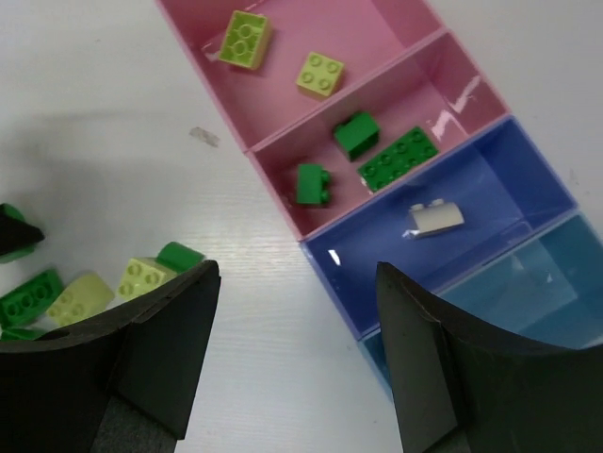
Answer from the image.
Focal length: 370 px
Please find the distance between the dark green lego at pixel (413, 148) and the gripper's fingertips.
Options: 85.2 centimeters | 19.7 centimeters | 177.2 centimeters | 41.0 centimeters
19.7 centimeters
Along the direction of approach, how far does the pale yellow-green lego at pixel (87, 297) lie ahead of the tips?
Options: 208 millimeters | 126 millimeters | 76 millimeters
76 millimeters
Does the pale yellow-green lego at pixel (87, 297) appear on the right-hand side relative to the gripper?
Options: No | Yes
No
